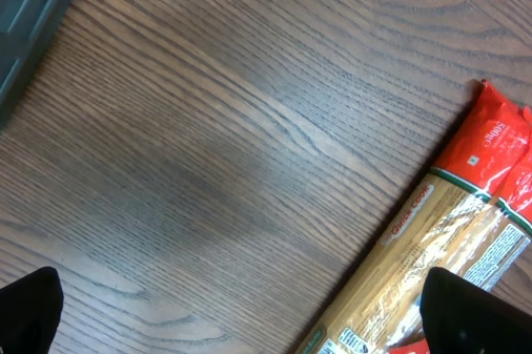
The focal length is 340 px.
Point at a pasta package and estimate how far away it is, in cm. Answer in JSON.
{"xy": [493, 187], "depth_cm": 21.7}
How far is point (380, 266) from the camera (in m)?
0.229
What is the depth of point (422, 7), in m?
0.225
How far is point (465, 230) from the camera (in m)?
0.219
